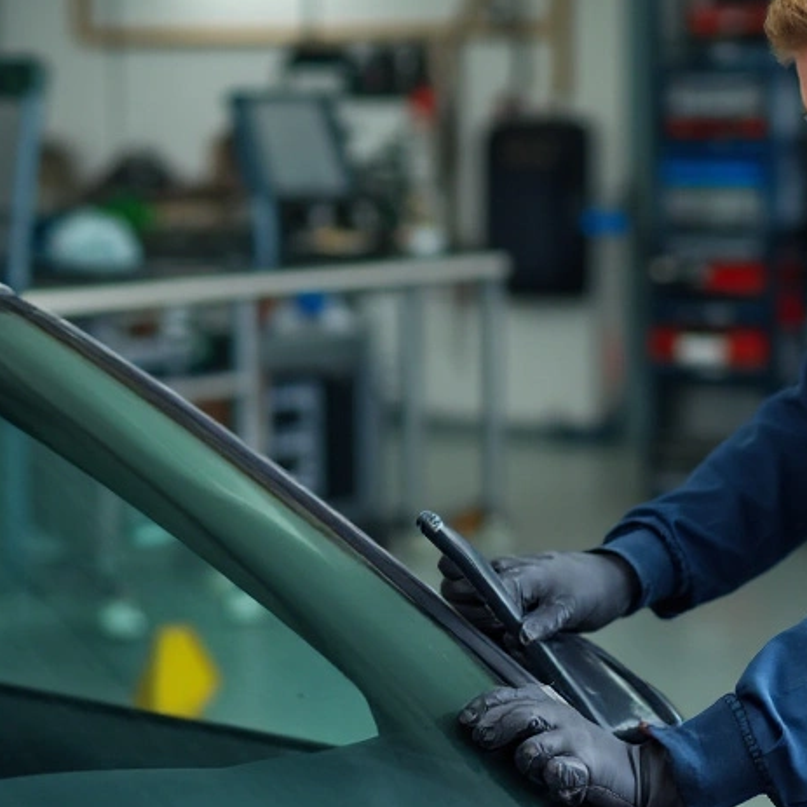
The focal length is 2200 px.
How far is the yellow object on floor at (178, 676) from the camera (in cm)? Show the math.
Edges: (178, 623), (178, 717)
True size ≈ 11.7 cm
Apparent size = 717 - 623 = 94 px
Depth = focal length * true size / apparent size = 2200 * 11.7 / 94 = 273.8 cm
